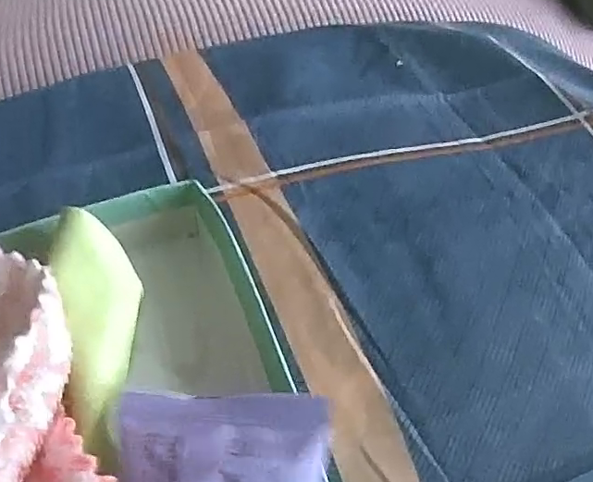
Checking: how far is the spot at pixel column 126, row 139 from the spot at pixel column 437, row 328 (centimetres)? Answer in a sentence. The segment joining the spot at pixel column 126, row 139 and the spot at pixel column 437, row 328 has a length of 18.7cm.
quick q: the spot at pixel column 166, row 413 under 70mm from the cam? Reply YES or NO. NO
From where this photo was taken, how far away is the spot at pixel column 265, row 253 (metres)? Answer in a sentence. The distance between the lens and the spot at pixel column 265, row 253 is 0.239m.
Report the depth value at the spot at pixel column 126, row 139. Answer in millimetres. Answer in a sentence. The spot at pixel column 126, row 139 appears at a camera distance of 297mm.
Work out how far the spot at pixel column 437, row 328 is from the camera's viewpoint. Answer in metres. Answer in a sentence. The camera is separated from the spot at pixel column 437, row 328 by 0.215m.
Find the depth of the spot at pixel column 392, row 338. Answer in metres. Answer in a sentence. Along the camera's viewing axis, the spot at pixel column 392, row 338 is 0.212m out.
